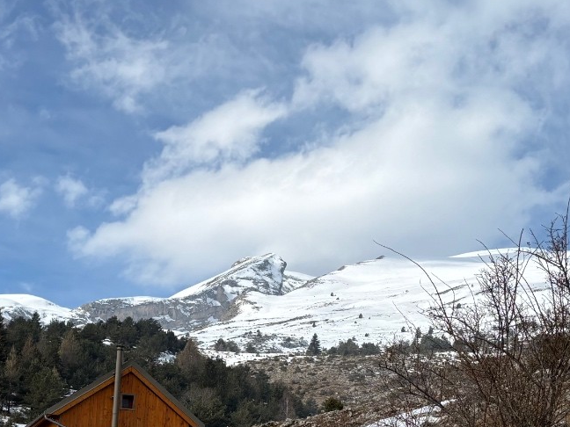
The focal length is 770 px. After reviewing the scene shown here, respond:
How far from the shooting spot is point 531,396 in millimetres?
8904

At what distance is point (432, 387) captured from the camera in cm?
1052

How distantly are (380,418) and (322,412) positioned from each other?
61.1 feet

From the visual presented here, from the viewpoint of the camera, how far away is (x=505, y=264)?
9.73 m

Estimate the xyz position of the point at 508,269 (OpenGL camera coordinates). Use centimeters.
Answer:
(281, -74, -965)

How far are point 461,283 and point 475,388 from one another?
1931mm

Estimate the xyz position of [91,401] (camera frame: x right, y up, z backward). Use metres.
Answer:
(-8.06, -7.92, -31.12)

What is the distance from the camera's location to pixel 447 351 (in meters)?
10.4

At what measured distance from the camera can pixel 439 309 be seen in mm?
9764

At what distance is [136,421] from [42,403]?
3761cm

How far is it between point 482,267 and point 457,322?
1.69m

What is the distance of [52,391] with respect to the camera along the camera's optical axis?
66032mm

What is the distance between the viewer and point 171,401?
105ft

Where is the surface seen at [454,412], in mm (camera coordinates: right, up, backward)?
(2145, -2551, -9510)

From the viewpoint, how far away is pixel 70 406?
101 feet

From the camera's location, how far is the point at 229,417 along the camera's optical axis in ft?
244
